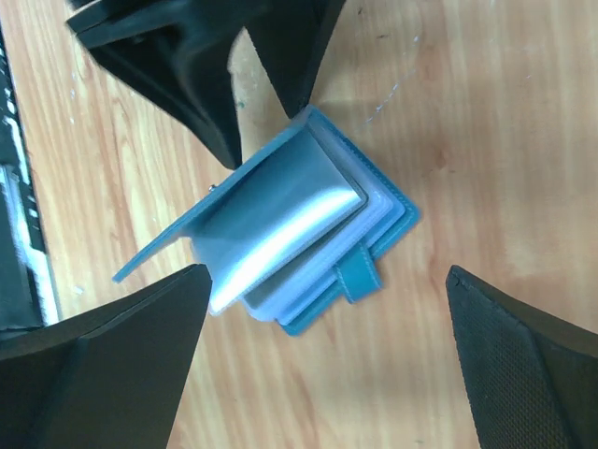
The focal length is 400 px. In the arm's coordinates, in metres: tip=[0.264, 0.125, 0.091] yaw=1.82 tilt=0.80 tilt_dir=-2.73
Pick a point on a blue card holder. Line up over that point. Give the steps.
Blue card holder: at (306, 214)
Spot straight below the gripper: (346, 251)
Offset right in the image ≈ -0.018 m
Offset up in the image ≈ 0.020 m
Image right, in the arm's axes = (cos(yaw), sin(yaw)) = (cos(1.82), sin(1.82)) = (-0.247, 0.969)
Image up, in the arm's axes = (-sin(yaw), cos(yaw)) = (-0.969, -0.247)
Move = offset right * image right + offset up * image up = -0.018 * (-0.247, 0.969) + 0.020 * (-0.969, -0.247) = (-0.015, -0.022) m
New position = tip + move = (0.264, 0.125) + (-0.015, -0.022) = (0.249, 0.103) m
Length of the move = sqrt((-0.015)^2 + (-0.022)^2) = 0.027 m
Lined up before the move (within 0.02 m)? 0.027 >= 0.02, so no
